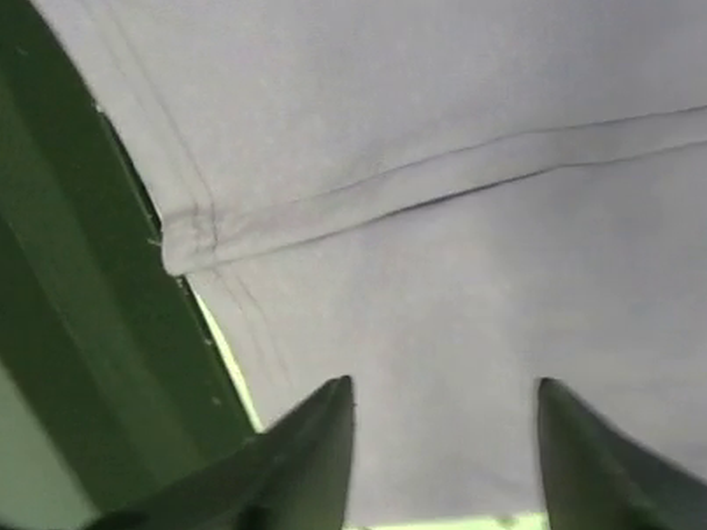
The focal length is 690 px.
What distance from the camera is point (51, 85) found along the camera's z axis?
242mm

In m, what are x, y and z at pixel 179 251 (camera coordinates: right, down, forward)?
(-0.060, -0.004, 0.255)

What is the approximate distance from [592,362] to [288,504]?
144 millimetres

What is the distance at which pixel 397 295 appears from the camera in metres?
0.226

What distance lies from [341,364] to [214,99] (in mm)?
98

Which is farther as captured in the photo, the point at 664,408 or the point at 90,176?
the point at 90,176

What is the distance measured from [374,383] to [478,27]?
0.415 ft

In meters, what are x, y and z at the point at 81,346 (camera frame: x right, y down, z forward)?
(-0.110, 0.034, 0.296)

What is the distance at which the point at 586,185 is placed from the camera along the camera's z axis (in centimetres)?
18.4

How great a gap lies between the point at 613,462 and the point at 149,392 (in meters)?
0.237

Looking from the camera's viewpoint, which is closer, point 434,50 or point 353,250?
point 434,50

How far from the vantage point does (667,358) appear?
0.644 ft

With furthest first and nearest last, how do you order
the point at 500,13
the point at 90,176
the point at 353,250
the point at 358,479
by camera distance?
the point at 358,479 > the point at 90,176 > the point at 353,250 > the point at 500,13

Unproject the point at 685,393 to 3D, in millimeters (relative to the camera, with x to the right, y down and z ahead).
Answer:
(102, 39, 199)

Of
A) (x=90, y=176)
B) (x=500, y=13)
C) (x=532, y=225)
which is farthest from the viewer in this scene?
(x=90, y=176)

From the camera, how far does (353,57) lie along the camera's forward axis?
197 millimetres

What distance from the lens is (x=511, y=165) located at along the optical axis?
0.191 meters

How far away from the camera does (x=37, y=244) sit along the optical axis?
0.277 metres

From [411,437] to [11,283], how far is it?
0.560ft

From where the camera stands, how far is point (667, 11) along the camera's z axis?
0.158m

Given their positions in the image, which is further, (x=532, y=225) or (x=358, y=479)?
(x=358, y=479)

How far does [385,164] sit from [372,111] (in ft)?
0.051

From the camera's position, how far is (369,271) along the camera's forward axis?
22.7cm
